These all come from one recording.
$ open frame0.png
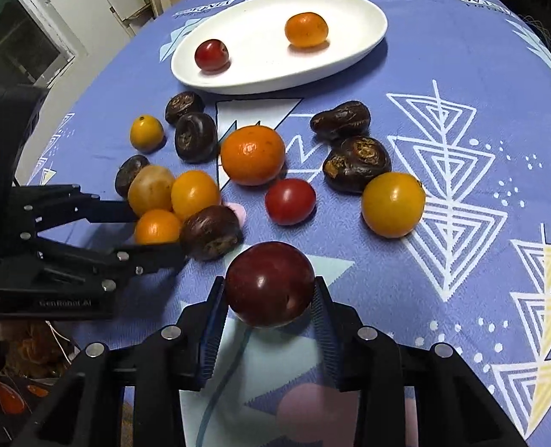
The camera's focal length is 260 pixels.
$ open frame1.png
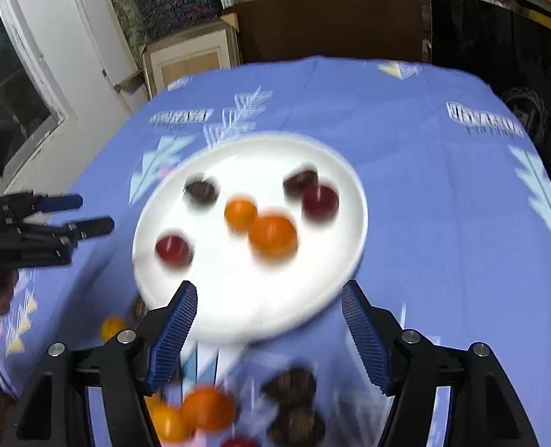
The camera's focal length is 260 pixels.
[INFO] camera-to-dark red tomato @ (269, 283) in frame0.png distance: 103 mm
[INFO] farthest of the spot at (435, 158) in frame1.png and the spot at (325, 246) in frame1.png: the spot at (435, 158) in frame1.png
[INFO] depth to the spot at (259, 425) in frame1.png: 171 mm
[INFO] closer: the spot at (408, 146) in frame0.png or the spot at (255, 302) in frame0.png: the spot at (255, 302) in frame0.png
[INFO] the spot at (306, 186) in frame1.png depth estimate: 266 mm
